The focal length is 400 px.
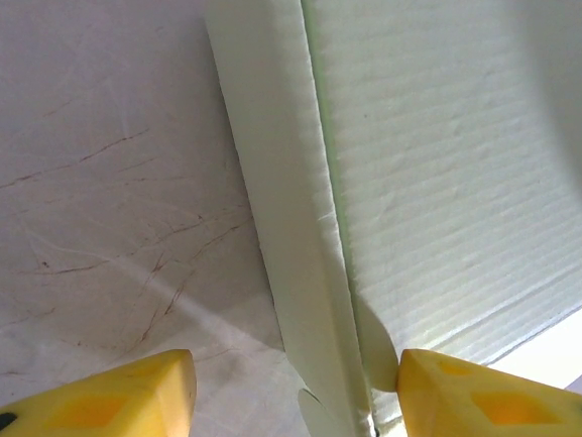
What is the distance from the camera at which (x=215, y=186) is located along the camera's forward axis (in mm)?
105

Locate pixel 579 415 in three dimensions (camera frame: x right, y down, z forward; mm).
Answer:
(45, 31, 60)

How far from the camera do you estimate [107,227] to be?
0.095 metres

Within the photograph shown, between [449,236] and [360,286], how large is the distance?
2.6cm

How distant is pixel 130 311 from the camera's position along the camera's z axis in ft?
0.329

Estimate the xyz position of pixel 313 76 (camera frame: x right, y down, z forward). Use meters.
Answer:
(0.004, -0.025, 0.071)

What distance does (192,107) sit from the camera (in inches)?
3.92

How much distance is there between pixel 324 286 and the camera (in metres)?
0.081

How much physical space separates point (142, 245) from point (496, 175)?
0.293 feet

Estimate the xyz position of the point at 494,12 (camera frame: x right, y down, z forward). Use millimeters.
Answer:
(46, -46, 88)

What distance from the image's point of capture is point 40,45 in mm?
84

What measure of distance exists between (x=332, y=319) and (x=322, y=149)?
3.5 centimetres

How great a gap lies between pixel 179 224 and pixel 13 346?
46mm

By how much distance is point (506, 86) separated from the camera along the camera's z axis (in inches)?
3.67

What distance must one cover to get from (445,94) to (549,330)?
3.13 inches

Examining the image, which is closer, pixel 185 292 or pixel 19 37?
pixel 19 37

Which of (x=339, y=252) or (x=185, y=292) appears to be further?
(x=185, y=292)

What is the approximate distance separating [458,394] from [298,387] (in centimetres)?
6.9

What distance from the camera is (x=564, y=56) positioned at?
0.100m

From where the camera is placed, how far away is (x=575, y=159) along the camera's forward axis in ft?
0.355
